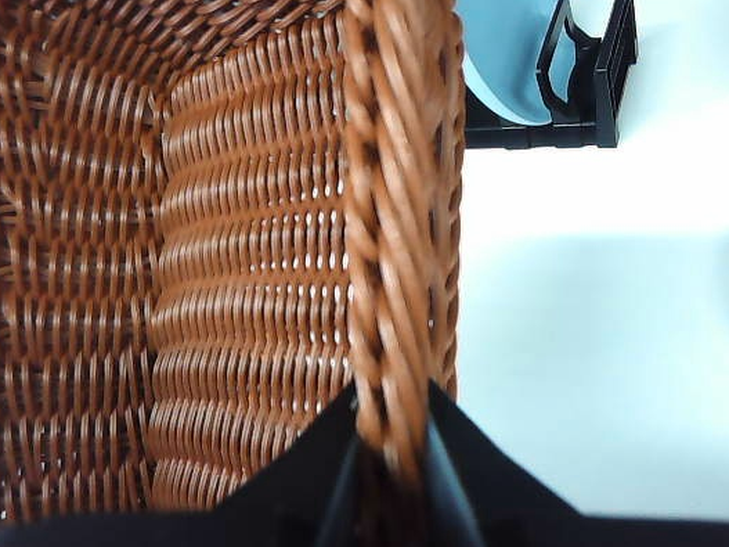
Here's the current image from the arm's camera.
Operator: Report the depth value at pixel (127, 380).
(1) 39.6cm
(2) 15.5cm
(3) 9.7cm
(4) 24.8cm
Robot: 4
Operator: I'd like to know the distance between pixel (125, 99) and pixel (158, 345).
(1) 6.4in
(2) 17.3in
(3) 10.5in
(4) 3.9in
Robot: 4
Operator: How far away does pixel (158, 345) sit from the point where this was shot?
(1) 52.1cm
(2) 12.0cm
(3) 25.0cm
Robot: 3
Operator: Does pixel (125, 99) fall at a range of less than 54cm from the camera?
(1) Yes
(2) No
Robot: 1
